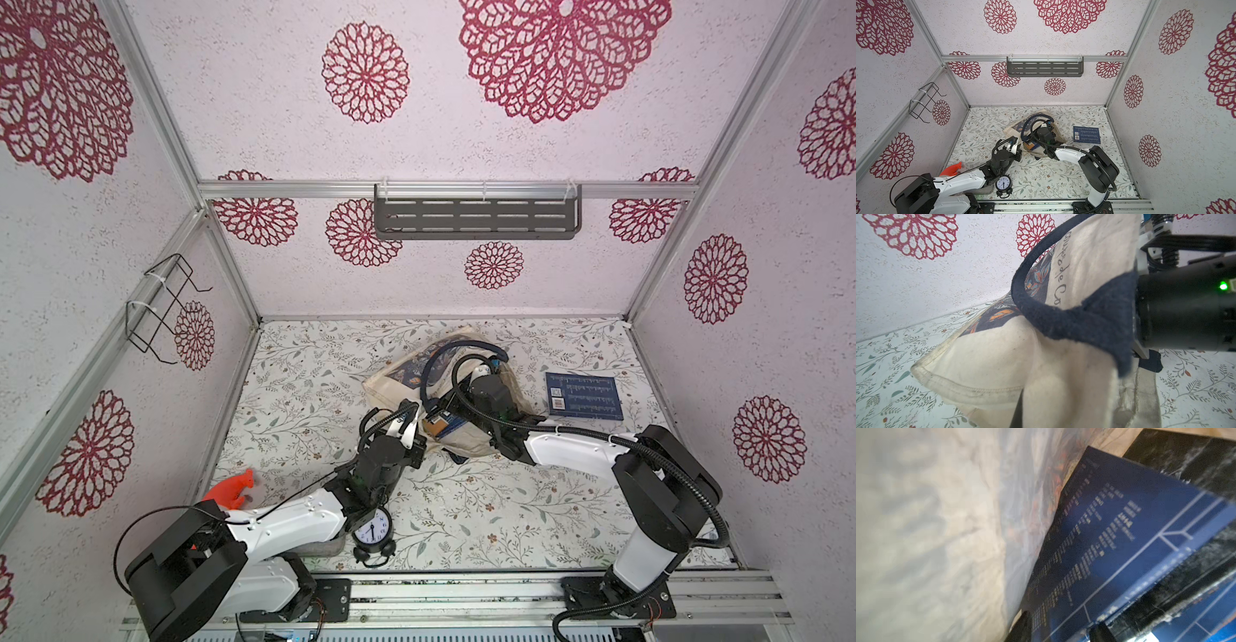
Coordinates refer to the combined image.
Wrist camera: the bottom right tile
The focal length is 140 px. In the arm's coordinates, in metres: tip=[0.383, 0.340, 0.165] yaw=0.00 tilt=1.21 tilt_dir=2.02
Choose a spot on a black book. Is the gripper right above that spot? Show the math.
Black book: at (1213, 478)
Where the gripper would land: (1062, 621)
Error right in the picture: about 0.102 m
Error up in the picture: about 0.085 m
Picture right, in the arm's axes = (cos(yaw), sin(yaw)) = (cos(0.00), sin(0.00)) = (1.000, 0.000)
Picture up, in the arm's axes = (-sin(yaw), cos(yaw)) = (0.000, 1.000)
Move = error right * picture right + error up * picture up = 0.102 * (1.000, 0.000) + 0.085 * (0.000, 1.000) = (0.102, 0.085) m
New position = tip + move = (0.383, 0.340) + (0.102, 0.085) = (0.485, 0.425) m
Length of the move = sqrt(0.102^2 + 0.085^2) = 0.133 m
Lined up (within 0.02 m)? 0.133 >= 0.02, so no
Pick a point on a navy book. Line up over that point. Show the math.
Navy book: at (1123, 545)
Where the gripper would land: (1062, 621)
Error right in the picture: about 0.051 m
Error up in the picture: about 0.032 m
Picture right, in the arm's axes = (cos(yaw), sin(yaw)) = (cos(0.00), sin(0.00)) = (1.000, 0.000)
Picture up, in the arm's axes = (-sin(yaw), cos(yaw)) = (0.000, 1.000)
Move = error right * picture right + error up * picture up = 0.051 * (1.000, 0.000) + 0.032 * (0.000, 1.000) = (0.051, 0.032) m
New position = tip + move = (0.383, 0.340) + (0.051, 0.032) = (0.434, 0.372) m
Length of the move = sqrt(0.051^2 + 0.032^2) = 0.060 m
Lined up before the move (within 0.02 m)? 0.060 >= 0.02, so no
